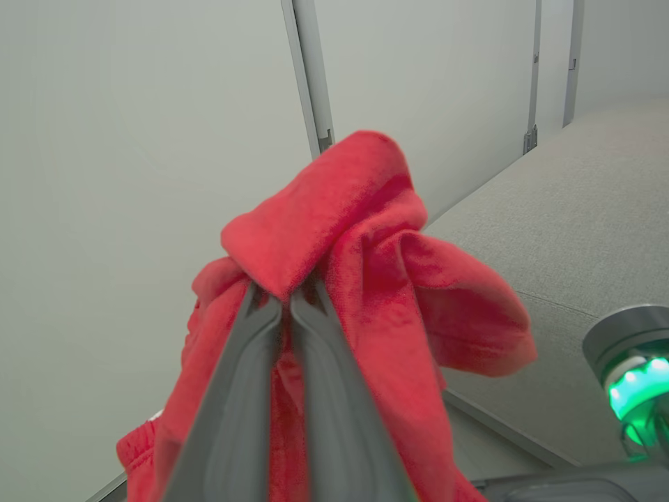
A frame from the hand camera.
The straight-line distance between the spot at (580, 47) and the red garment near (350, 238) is 154.4 centimetres.
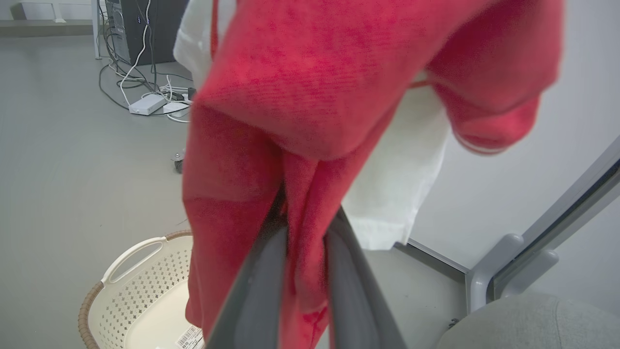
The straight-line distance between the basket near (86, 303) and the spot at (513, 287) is 90.1 centimetres.
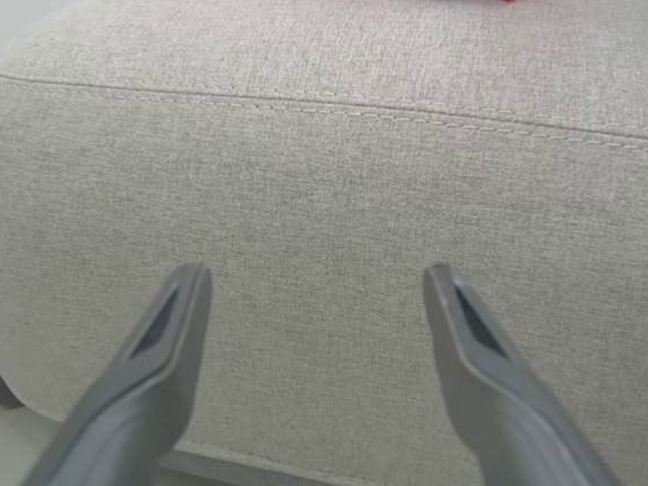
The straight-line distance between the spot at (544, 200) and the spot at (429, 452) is 15.0 centimetres.
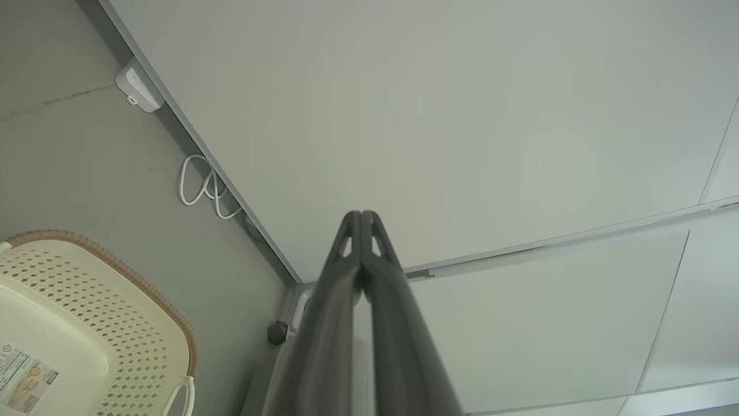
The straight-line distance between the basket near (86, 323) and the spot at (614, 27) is 103.1 centimetres.
